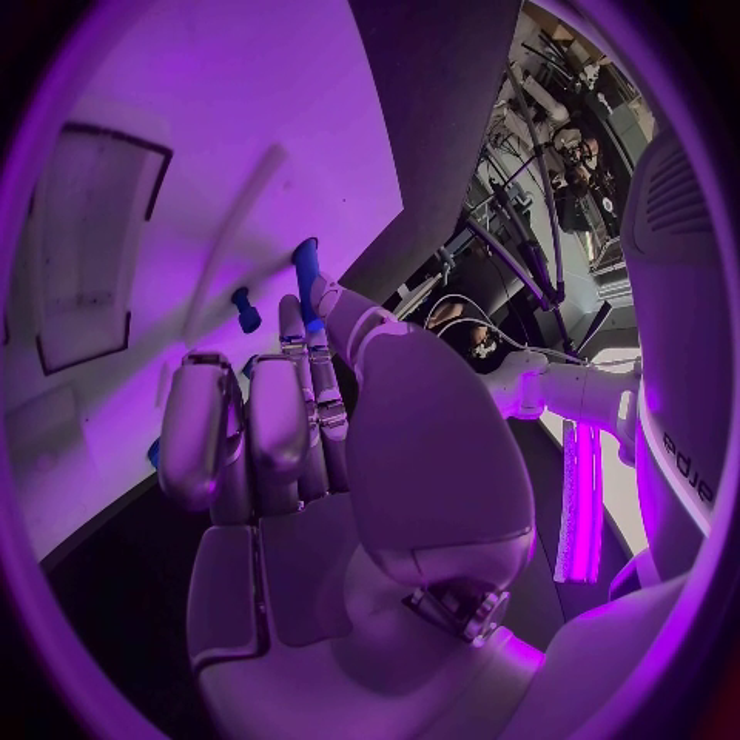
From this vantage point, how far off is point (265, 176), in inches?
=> Approximately 2.8 inches.
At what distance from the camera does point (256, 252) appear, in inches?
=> Looks like 3.9 inches.
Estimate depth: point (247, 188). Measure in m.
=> The depth is 0.069 meters.
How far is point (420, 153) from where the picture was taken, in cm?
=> Somewhere near 13.5 centimeters.
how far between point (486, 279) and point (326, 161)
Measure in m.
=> I'd say 1.476 meters.
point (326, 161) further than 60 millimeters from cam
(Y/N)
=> Y
